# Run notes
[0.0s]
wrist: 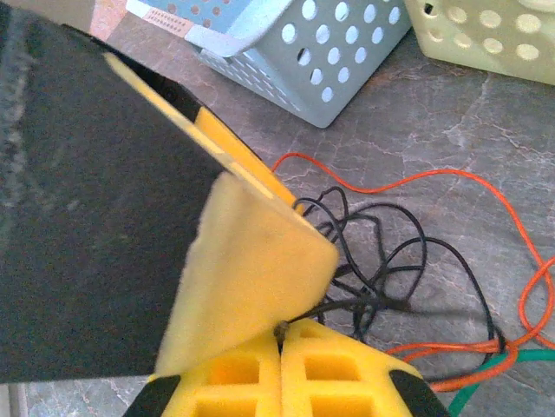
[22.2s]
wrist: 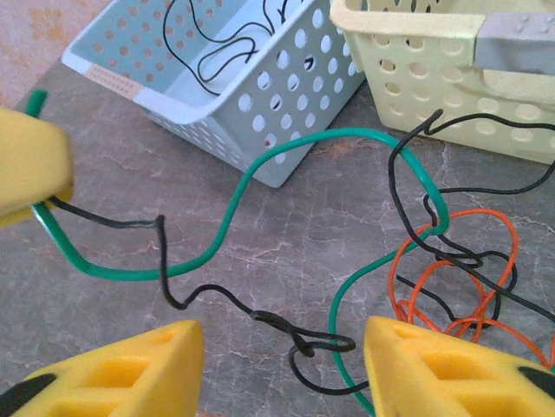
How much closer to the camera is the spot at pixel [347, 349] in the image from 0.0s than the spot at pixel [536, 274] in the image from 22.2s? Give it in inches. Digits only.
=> 2.8
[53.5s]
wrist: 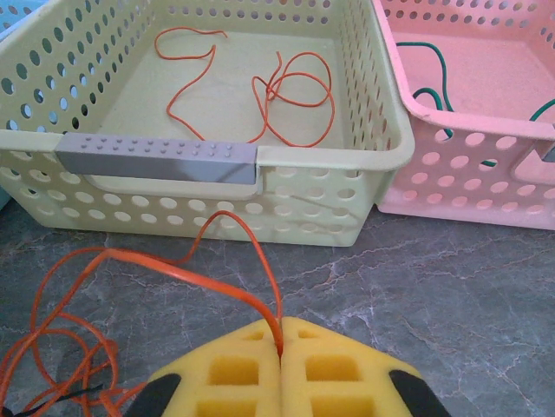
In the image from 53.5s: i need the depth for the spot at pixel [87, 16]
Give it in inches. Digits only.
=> 9.6
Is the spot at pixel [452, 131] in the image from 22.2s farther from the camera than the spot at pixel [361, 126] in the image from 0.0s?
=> no
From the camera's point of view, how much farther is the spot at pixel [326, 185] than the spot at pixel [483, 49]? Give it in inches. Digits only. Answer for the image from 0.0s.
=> 1.8
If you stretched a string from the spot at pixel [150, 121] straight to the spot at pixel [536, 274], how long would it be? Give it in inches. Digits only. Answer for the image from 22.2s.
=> 12.6
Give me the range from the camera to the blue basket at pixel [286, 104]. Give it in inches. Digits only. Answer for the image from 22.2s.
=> 7.2
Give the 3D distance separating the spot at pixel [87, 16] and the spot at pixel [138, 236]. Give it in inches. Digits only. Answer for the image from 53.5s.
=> 6.7
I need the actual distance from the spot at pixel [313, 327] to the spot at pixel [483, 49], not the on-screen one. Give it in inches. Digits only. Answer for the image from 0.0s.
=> 6.0
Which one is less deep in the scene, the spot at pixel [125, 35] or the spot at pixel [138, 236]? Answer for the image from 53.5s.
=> spot at pixel [138, 236]
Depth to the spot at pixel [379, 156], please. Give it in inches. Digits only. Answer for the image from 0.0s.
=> 7.4
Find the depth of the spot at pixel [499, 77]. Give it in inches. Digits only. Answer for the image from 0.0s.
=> 6.7
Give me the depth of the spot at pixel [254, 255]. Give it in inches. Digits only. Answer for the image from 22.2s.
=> 8.1
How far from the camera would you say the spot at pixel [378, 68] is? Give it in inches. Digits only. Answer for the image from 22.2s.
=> 6.2
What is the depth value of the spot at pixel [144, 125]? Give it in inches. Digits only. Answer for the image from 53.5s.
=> 10.4
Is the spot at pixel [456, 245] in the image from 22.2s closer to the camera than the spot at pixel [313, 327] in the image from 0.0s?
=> no
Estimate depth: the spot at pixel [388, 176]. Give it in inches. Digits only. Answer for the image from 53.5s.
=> 5.8
